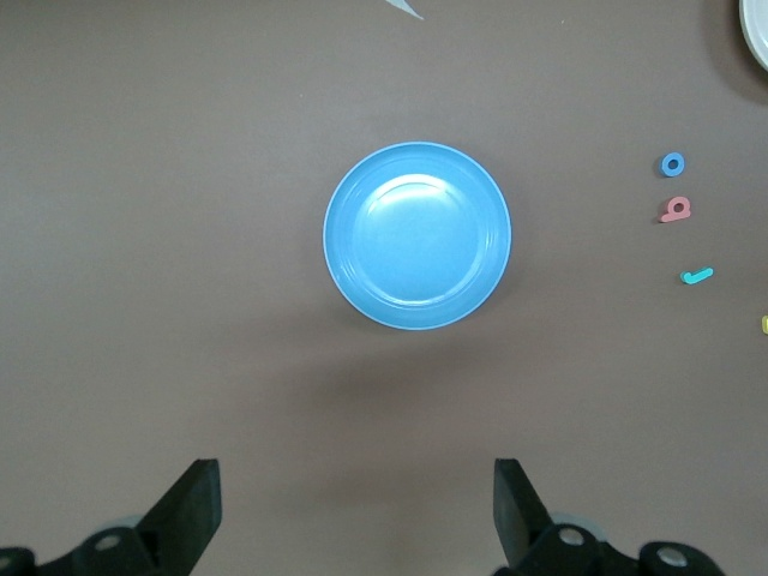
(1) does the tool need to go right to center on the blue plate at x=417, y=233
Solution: Yes.
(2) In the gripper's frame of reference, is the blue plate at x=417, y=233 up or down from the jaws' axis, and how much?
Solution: Up 0.097 metres.
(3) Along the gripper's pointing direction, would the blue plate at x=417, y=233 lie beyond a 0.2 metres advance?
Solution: Yes.
